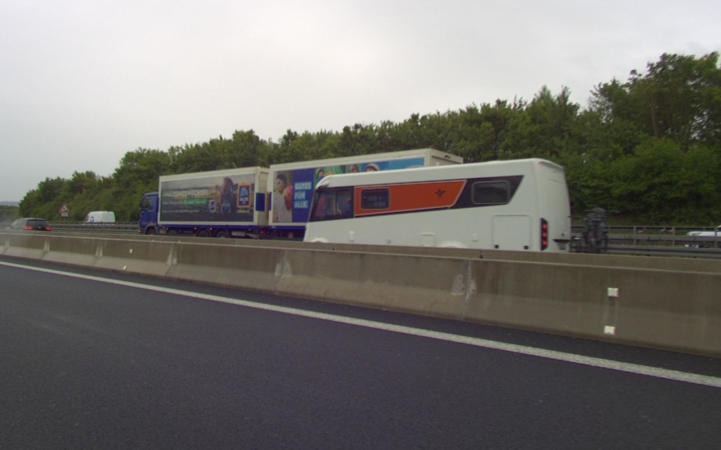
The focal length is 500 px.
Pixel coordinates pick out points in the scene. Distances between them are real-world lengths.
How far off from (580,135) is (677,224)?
3941cm

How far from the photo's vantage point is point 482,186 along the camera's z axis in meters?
11.7

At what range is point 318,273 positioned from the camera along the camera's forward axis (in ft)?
27.9

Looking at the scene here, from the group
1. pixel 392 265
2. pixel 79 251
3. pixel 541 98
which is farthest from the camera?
pixel 541 98

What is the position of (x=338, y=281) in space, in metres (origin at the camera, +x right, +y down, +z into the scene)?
(-0.37, 0.90, 8.27)

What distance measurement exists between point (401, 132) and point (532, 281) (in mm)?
51173

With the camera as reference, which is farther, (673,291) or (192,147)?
(192,147)

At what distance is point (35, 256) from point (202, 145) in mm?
64136

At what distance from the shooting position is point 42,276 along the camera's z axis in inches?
459

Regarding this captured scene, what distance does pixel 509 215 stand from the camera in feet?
37.4

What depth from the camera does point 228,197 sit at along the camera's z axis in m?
22.9

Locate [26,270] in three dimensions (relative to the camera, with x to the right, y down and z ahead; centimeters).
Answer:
(-922, 123, 1296)

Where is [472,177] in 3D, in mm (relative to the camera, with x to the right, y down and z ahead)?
(2558, -1076, 11875)

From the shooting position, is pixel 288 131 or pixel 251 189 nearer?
pixel 251 189

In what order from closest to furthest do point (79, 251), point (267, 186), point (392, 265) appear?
point (392, 265) → point (79, 251) → point (267, 186)

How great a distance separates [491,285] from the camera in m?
6.84

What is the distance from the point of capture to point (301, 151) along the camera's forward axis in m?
67.4

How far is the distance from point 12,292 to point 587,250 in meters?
11.4

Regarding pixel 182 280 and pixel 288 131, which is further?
pixel 288 131

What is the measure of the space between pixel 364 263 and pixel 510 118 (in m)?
49.0

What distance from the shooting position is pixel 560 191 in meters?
10.8

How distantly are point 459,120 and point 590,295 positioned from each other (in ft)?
170

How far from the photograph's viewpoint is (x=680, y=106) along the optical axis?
40615 mm
